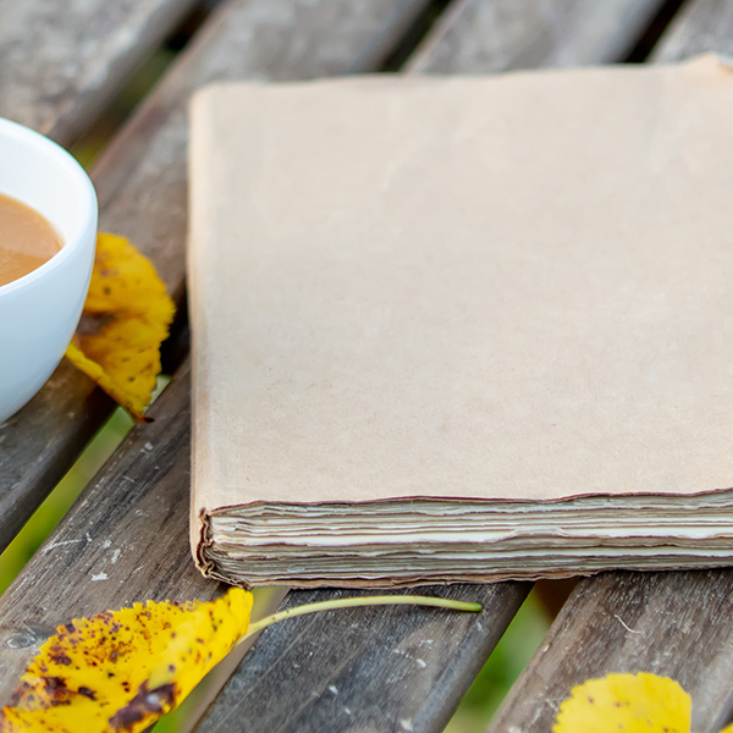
| the leaf stem at (362, 601) actual length | 5 cm |
